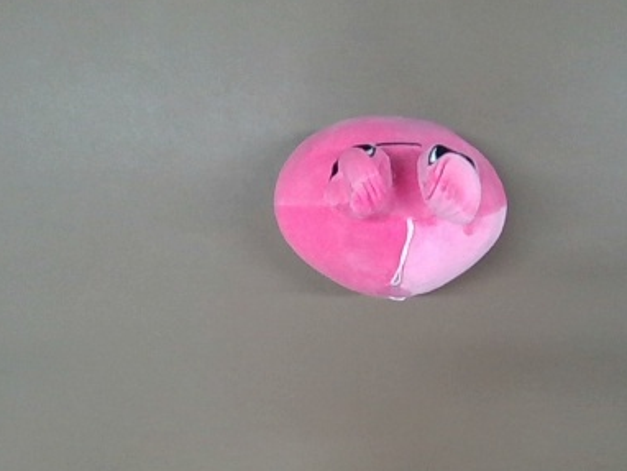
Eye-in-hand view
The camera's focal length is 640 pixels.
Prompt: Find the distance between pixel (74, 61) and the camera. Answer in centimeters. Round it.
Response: 62 centimeters

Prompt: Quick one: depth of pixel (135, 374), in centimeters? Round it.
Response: 64 centimeters

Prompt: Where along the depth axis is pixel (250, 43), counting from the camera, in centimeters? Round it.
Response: 60 centimeters

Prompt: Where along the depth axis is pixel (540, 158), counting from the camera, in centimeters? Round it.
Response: 58 centimeters

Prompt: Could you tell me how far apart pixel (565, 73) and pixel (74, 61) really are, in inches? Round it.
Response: 18 inches

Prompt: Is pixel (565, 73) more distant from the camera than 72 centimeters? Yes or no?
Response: No

